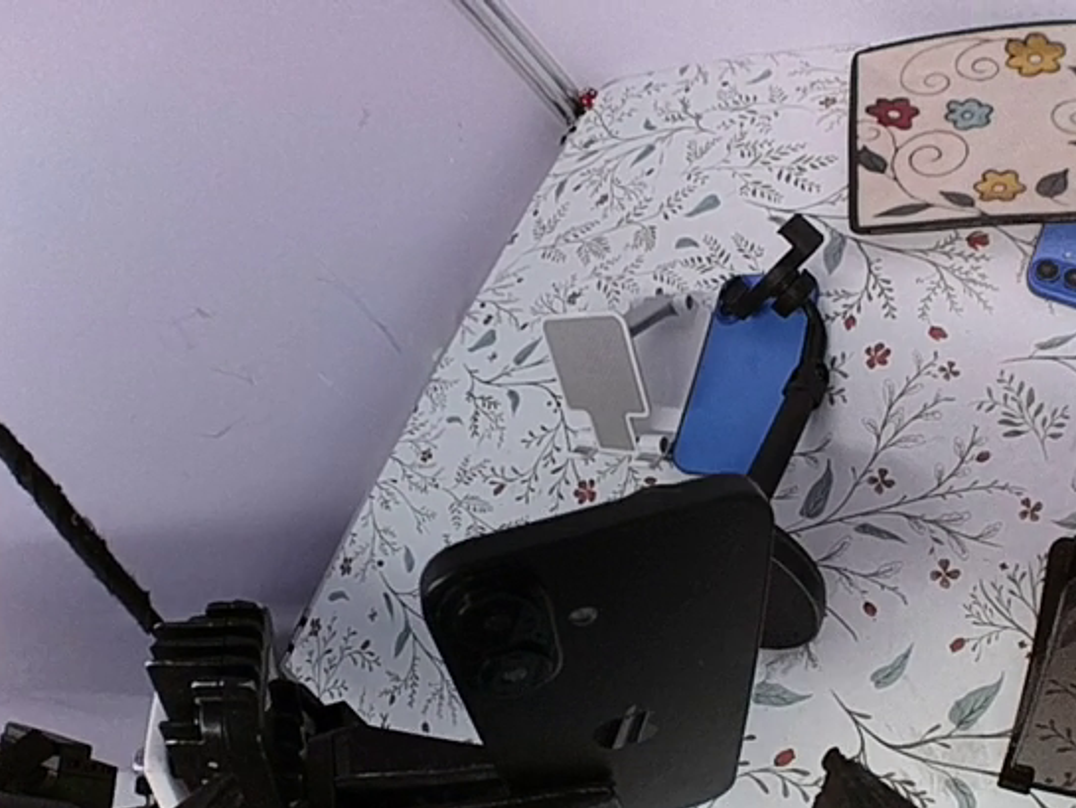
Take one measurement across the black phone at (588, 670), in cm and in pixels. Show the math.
Physical size ≈ 6.9 cm
Opposite edges: (466, 706), (764, 620)
Size in the image = √((764 - 466)² + (706 - 620)²) = 310 px
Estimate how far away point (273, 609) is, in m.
0.652
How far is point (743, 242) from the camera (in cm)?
45.2
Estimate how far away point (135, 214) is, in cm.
47.4
